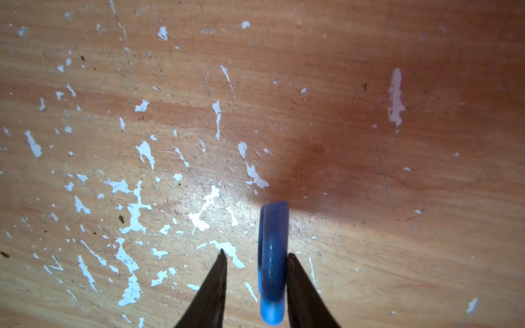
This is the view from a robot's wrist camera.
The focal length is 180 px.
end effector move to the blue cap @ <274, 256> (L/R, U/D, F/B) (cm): 0.9 right / 1.4 up / 0.6 back
